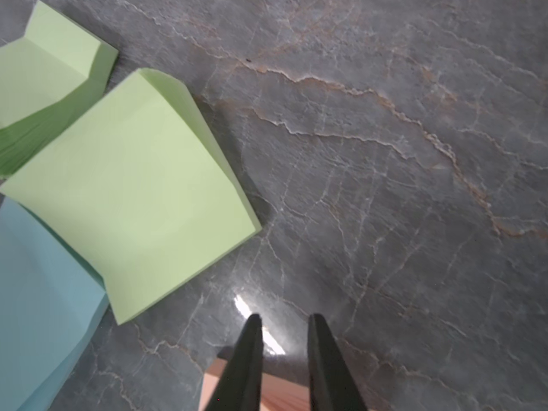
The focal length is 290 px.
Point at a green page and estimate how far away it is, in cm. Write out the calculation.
Location: (132, 186)
Opposite edges: (77, 120), (202, 269)
Apparent span = √((202 − 77)² + (269 − 120)²) = 194 px
Real span ≈ 7.7 cm
Depth = focal length × real span / apparent span = 290 × 7.7 / 194 = 11.5 cm
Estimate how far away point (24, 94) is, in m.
0.142
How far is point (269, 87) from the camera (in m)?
0.139
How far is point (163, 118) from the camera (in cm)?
11.7
